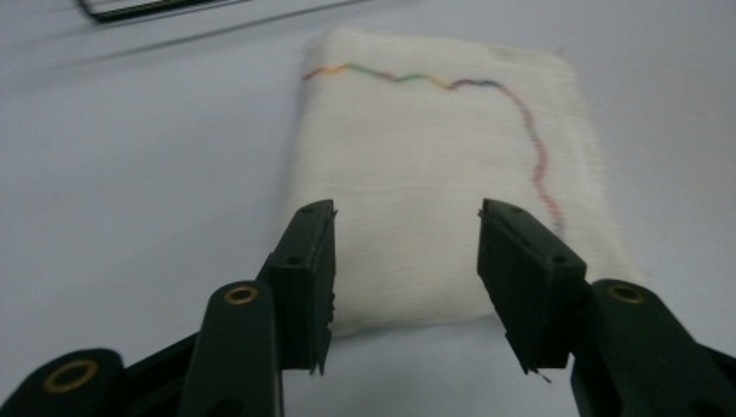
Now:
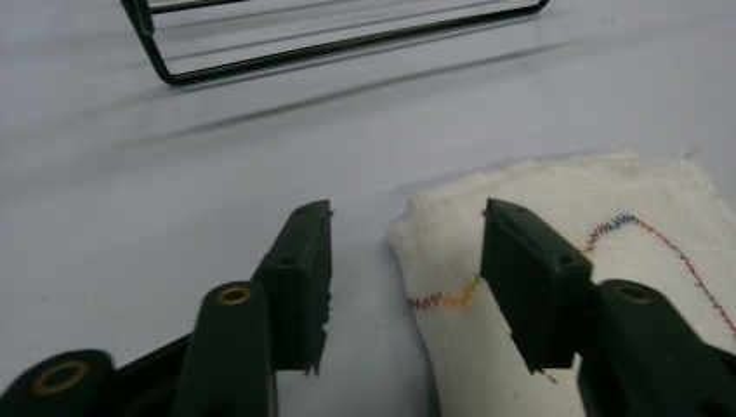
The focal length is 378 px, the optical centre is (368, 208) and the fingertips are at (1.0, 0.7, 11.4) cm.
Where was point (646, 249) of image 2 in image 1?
[499, 110]
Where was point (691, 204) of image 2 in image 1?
[546, 81]
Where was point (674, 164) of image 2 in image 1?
[544, 56]
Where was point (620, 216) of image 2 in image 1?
[487, 80]
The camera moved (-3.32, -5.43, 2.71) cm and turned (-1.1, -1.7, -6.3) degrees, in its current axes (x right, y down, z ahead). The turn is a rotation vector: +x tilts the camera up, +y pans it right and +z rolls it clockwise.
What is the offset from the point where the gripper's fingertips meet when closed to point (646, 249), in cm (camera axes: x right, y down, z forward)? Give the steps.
In image 1: (499, 110)
Lens distortion: small
Without the rotation = (499, 110) rotated by (1.1, 1.7, 6.3) degrees = (523, 117)
Parallax in y = 117 - 249 = -132 px
Pixels from centre = 117 - 208 = -91 px
Depth = (focal length * move down - pixels from centre * move ahead) / parallax = (378 * (-5.43) - (-91) * 2.71) / (-132) = (-2052.54 - (-246.61)) / (-132) = -1805.93 / (-132) = 13.7 cm
Right of the camera = (x - centre x) * depth / focal length = (646 - 368) * 13.7 / 378 = 10.1 cm
Down from the camera = (y - centre y) * depth / focal length = (249 - 208) * 13.7 / 378 = 1.5 cm
Offset = (right, down, depth) - fingertips = (10.1, 1.5, 13.7) - (1.0, 0.7, 11.4) = (9.1, 0.8, 2.3) cm
Would closing now pinch that exact spot? no
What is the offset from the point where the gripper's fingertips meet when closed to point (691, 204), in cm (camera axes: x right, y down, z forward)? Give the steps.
In image 1: (546, 81)
Lens distortion: small
Without the rotation = (546, 81) rotated by (1.1, 1.7, 6.3) degrees = (575, 92)
Parallax in x = 575 - 691 = -116 px
Pixels from centre = 575 - 368 = 207 px
Depth = (focal length * move right - pixels from centre * move ahead) / parallax = (378 * (-3.32) - 207 * 2.71) / (-116) = (-1254.96 - 560.97) / (-116) = -1815.93 / (-116) = 15.7 cm
Right of the camera: about 13.6 cm
Down from the camera: about -0.2 cm
Offset = (right, down, depth) - fingertips = (13.6, -0.2, 15.7) - (1.0, 0.7, 11.4) = (12.6, -0.9, 4.3) cm
Would closing now pinch that exact spot? no
